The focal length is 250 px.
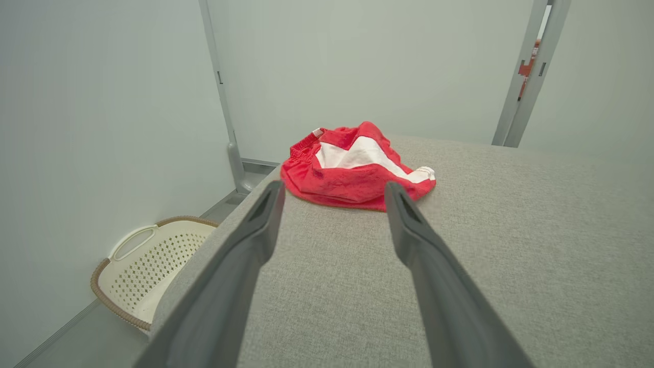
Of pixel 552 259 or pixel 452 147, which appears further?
pixel 452 147

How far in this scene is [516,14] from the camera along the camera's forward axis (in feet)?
1.976

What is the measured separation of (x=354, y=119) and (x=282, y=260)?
677 mm

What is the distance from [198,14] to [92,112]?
0.352m

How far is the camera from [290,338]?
20.5cm

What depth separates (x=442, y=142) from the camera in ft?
1.638

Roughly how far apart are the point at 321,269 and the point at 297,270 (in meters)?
0.024

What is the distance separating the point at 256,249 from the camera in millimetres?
76

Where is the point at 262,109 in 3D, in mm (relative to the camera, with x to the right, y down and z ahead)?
(-248, -257, 944)

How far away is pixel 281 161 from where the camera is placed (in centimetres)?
103.1

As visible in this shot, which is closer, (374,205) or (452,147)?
(374,205)

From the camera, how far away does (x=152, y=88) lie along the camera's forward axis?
21.22 inches

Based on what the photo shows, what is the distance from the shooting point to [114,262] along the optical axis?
52.2cm

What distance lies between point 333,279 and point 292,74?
30.08 inches

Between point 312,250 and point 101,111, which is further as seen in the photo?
point 101,111

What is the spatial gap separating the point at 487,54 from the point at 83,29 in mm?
900

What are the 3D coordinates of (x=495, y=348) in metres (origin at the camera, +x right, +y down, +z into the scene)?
(0.034, 0.034, 0.048)

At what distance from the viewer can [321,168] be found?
1.104ft

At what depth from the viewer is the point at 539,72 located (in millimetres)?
645

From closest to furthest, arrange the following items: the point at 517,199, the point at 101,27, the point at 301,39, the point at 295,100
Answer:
the point at 517,199 → the point at 101,27 → the point at 301,39 → the point at 295,100

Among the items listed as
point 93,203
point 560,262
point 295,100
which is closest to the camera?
point 560,262

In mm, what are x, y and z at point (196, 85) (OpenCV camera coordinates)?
(-344, -240, 644)

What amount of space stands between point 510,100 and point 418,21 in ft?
1.133
